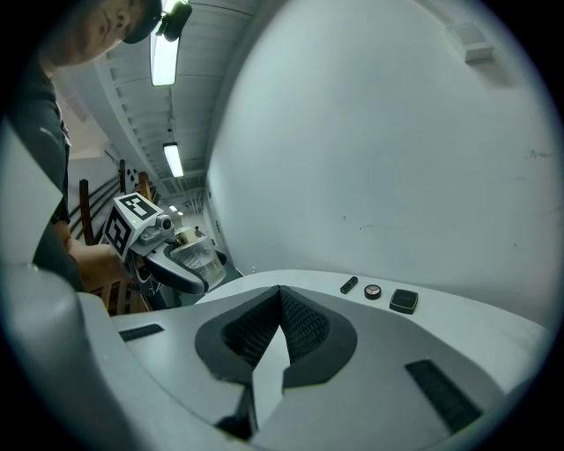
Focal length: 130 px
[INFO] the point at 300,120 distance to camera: 0.441 meters
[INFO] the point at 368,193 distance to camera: 0.344 meters
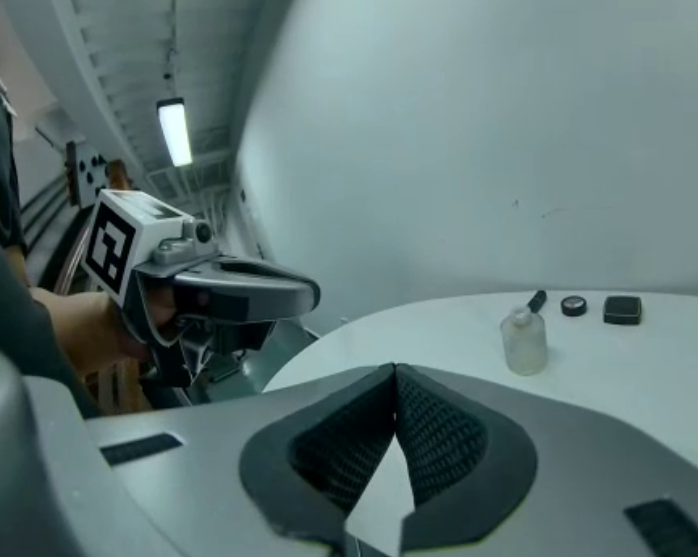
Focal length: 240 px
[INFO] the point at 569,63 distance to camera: 0.217 meters
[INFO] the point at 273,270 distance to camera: 0.210 meters
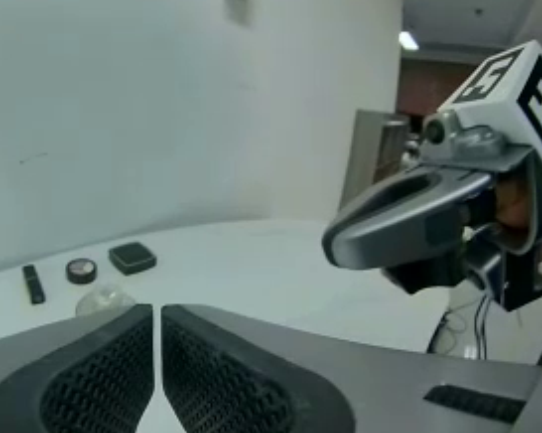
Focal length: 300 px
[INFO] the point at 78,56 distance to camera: 0.345 meters
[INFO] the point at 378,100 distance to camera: 1.843 meters
